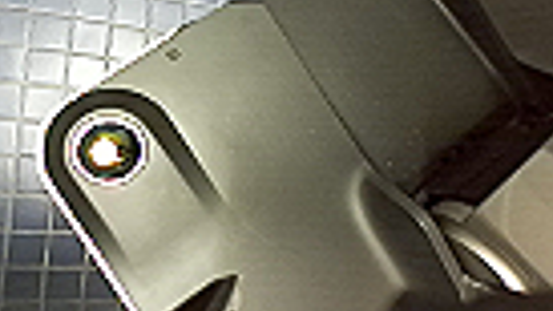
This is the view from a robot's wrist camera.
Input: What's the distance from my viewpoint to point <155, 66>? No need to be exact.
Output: approximately 30 centimetres
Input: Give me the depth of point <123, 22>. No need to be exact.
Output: approximately 56 centimetres
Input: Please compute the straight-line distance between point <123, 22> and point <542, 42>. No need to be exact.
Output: approximately 56 centimetres
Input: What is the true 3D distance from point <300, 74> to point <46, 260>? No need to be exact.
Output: approximately 50 centimetres
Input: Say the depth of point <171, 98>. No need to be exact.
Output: approximately 30 centimetres
